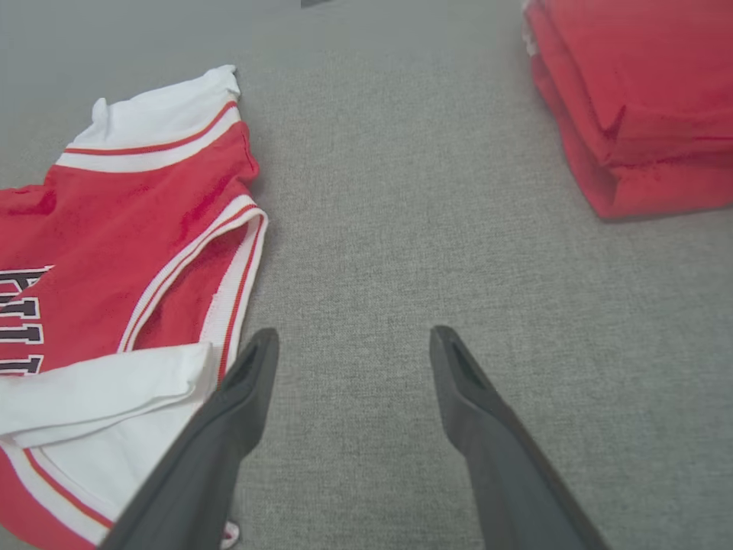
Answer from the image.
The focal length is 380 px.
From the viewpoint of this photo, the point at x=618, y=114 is 0.154 metres away.
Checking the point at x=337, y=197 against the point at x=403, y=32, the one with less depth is the point at x=337, y=197.
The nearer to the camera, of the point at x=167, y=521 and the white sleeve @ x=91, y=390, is the point at x=167, y=521.
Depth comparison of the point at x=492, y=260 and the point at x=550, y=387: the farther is the point at x=492, y=260.
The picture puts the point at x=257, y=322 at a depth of 0.174 metres.
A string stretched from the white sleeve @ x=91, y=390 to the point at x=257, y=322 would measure 0.079 metres.
